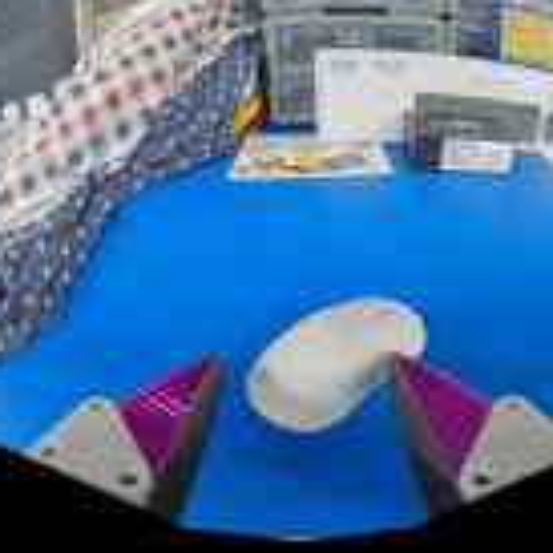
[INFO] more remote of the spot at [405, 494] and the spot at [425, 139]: spot at [425, 139]
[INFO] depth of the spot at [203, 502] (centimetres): 16.1
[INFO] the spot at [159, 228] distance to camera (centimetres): 36.2
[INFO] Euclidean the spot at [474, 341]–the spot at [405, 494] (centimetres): 12.1
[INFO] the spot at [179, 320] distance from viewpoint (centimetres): 26.4
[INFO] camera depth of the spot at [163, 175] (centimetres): 43.6
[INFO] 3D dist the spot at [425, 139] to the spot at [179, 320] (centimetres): 33.9
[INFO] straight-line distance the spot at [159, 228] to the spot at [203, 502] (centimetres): 28.0
